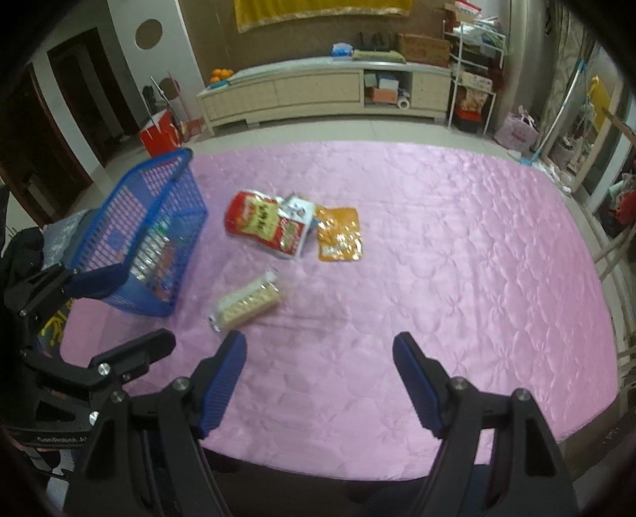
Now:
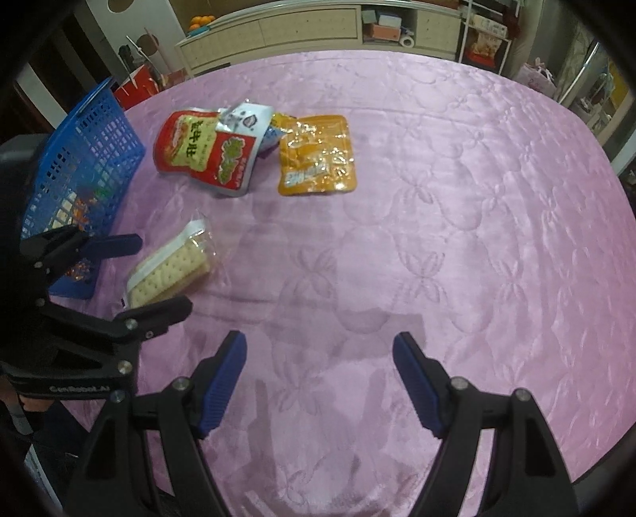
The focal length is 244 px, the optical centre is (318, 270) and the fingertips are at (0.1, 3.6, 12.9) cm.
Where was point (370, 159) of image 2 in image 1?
[371, 239]
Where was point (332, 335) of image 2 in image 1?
[352, 335]
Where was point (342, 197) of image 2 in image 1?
[355, 262]
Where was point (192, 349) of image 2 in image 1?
[267, 346]
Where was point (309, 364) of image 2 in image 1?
[341, 351]
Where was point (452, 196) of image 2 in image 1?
[418, 259]
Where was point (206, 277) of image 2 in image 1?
[277, 305]
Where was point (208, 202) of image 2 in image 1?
[272, 260]
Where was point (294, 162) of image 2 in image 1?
[327, 240]
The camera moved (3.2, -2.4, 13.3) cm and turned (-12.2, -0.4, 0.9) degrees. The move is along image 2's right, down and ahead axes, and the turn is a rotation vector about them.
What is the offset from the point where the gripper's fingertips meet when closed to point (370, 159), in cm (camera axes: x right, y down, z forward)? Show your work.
Match in image 1: (371, 239)
Lens distortion: too large to triangulate
Estimated depth ~ 17.6 cm
Right of the camera ~ 4.1 cm
Down from the camera ~ -8.8 cm
Offset = (right, down, depth) - fingertips = (4.1, -8.8, 17.6) - (0.1, 3.6, 12.9) = (4.0, -12.4, 4.7) cm
Between the fingers? no
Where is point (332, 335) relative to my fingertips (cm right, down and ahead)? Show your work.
Match in image 1: (352, 335)
Lens distortion: small
Corrected for the turn = (352, 335) rotated by (12.2, 0.4, -0.9) degrees = (353, 281)
Disparity in y = 281 - 335 = -54 px
Pixels from centre = 281 - 270 = 11 px
Depth = (focal length * move down - pixels from centre * move ahead) / disparity = (244 * (-2.4) - 11 * 13.3) / (-54) = (-585.6 - 146.3) / (-54) = -731.9 / (-54) = 13.6 cm
Right of the camera ~ 0.8 cm
Down from the camera ~ 3.8 cm
Offset = (right, down, depth) - fingertips = (0.8, 3.8, 13.6) - (0.1, 3.6, 12.9) = (0.7, 0.2, 0.7) cm
Between the fingers? maybe
